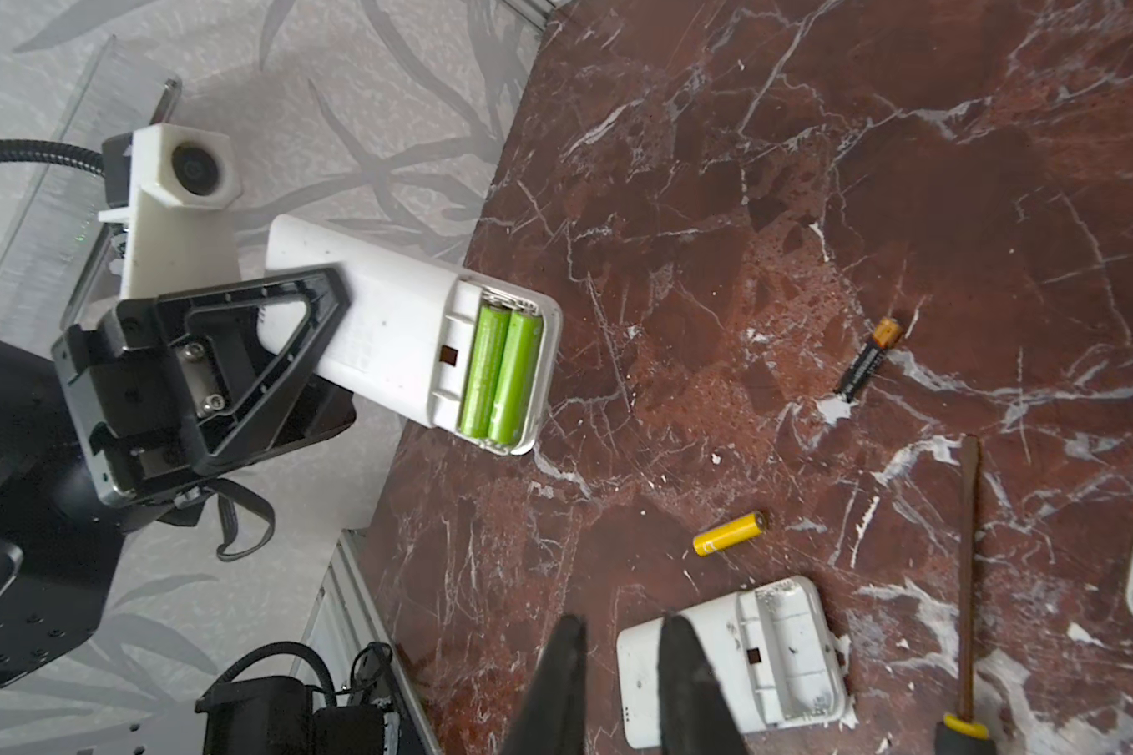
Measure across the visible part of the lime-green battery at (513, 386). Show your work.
True size: about 4.2 cm
Opposite edges: (502, 445), (528, 314)
Size in the image = sqrt((528 - 502)^2 + (445 - 314)^2) = 134 px
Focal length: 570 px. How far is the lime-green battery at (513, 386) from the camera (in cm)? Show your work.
Distance from the camera = focal length * true size / size in the image = 570 * 4.2 / 134 = 17.9 cm
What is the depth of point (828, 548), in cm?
26.9
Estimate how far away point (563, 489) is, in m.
0.432
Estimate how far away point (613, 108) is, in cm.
55.1
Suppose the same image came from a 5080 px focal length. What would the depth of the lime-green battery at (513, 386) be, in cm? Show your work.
Distance from the camera = focal length * true size / size in the image = 5080 * 4.2 / 134 = 159.2 cm
